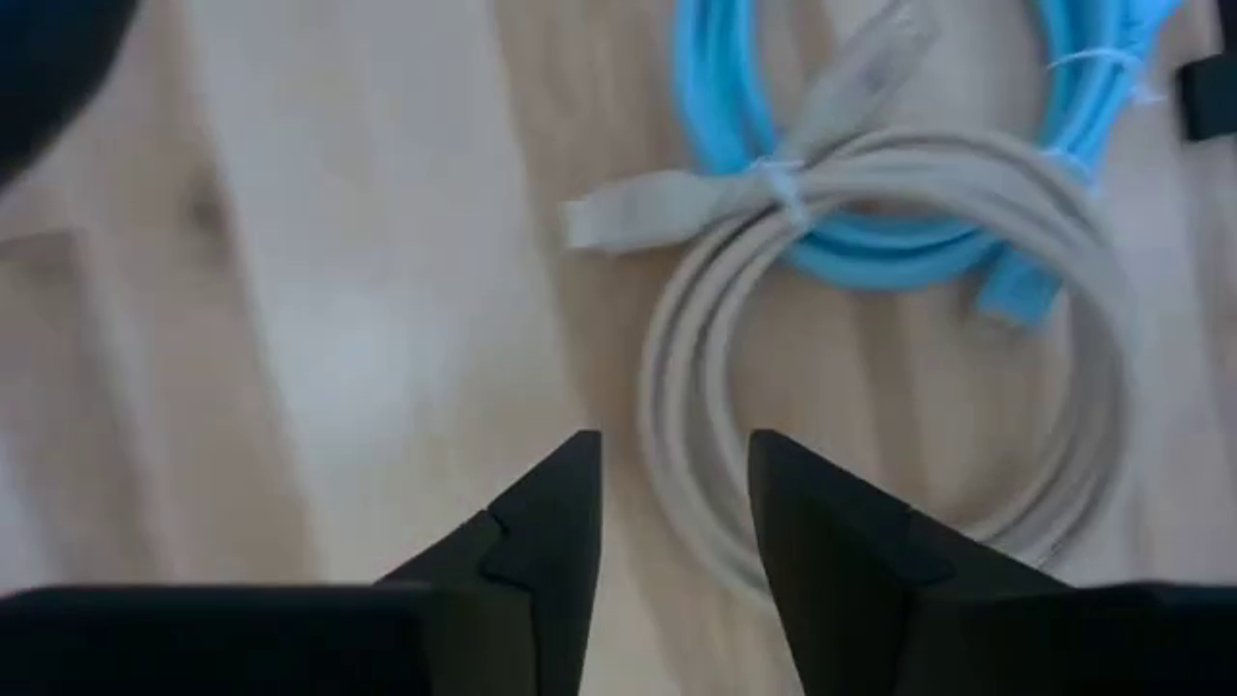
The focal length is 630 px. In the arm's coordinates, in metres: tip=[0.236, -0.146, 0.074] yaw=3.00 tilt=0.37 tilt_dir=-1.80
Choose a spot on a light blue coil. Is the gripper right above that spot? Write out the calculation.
Light blue coil: at (864, 252)
Where the gripper would land: (648, 424)
Error right in the image ≈ 0.064 m
Error up in the image ≈ 0.052 m
Image right, in the arm's axes = (cos(yaw), sin(yaw)) = (cos(3.00), sin(3.00)) = (-0.990, 0.141)
Image up, in the arm's axes = (-sin(yaw), cos(yaw)) = (-0.141, -0.990)
Move = error right × image right + error up × image up = 0.064 × (-0.990, 0.141) + 0.052 × (-0.141, -0.990) = (-0.071, -0.042) m
Goal = tip + move = (0.236, -0.146) + (-0.071, -0.042) = (0.165, -0.188) m
Distance to move = √((-0.071)² + (-0.042)²) = 0.082 m
Lined up (within 0.02 m)? 0.082 ≥ 0.02, so no
